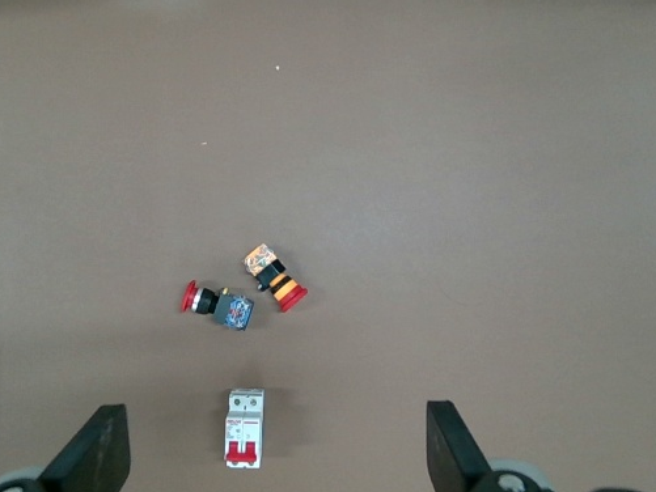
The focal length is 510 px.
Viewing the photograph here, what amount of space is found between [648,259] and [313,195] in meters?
0.42

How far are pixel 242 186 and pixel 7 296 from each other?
0.30m

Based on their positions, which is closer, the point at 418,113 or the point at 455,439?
the point at 455,439

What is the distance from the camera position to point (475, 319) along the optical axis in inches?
24.08

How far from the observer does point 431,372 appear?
1.988 ft

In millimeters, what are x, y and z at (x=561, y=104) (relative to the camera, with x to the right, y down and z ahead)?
(288, -176, 628)

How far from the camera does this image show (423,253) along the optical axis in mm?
610

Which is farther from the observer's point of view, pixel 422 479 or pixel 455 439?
pixel 422 479

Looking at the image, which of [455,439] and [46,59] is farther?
[46,59]

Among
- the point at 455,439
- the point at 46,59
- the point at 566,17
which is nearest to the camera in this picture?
the point at 455,439

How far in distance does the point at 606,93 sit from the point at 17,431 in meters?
0.81

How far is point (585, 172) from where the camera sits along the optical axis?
0.63 m

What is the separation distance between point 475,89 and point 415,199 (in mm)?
157

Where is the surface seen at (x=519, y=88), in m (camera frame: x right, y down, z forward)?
(0.236, -0.195, 0.625)

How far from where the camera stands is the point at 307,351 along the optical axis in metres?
0.60

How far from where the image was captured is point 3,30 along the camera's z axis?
587mm

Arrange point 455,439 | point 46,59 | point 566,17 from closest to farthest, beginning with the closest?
point 455,439, point 46,59, point 566,17

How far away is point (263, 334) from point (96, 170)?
0.28m

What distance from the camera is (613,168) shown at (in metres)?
0.63

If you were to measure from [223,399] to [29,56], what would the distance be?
47.2 centimetres

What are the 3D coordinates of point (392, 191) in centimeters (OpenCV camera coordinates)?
(7.7, -6.6, 61.1)

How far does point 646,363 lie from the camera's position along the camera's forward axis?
24.53 inches

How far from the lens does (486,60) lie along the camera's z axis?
2.048 feet
